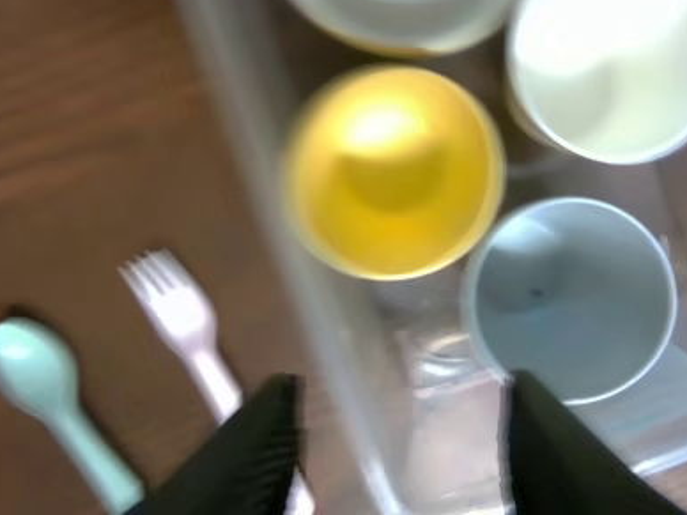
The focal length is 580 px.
Would a coin placed midway between the yellow cup seen at (393, 158) and the white cup seen at (615, 48) be on the left of the white cup seen at (615, 48) in the photo? -> yes
If the yellow cup seen at (393, 158) and the white cup seen at (615, 48) swapped places, which one would move leftward in the picture, the yellow cup seen at (393, 158) or the white cup seen at (615, 48)? -> the white cup
If you pan a magnifier upward starting at the photo's bottom edge, which of the yellow cup seen at (393, 158) or the white cup seen at (615, 48) does it pass over first? -> the yellow cup
